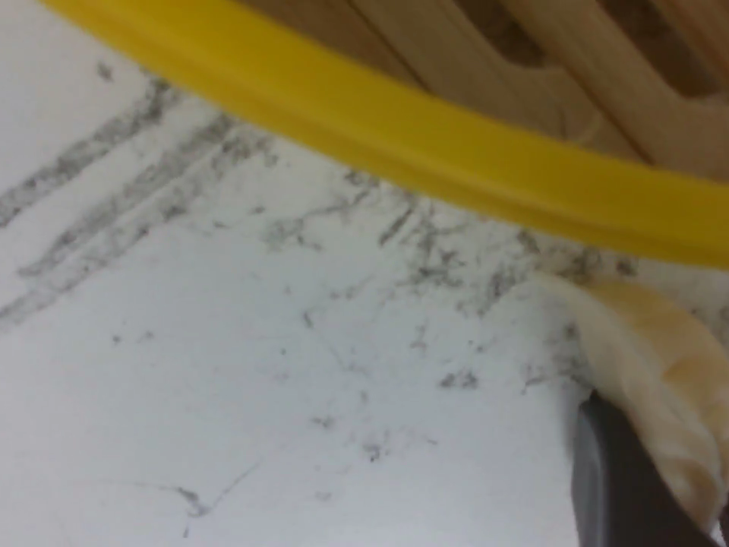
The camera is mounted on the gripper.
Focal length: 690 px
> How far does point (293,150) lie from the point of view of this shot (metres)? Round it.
0.11 metres
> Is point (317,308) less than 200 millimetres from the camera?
yes
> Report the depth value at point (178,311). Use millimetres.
120 millimetres
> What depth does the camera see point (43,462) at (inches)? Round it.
5 inches
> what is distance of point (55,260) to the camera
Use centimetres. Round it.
12 centimetres
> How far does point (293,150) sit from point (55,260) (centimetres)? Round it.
4 centimetres
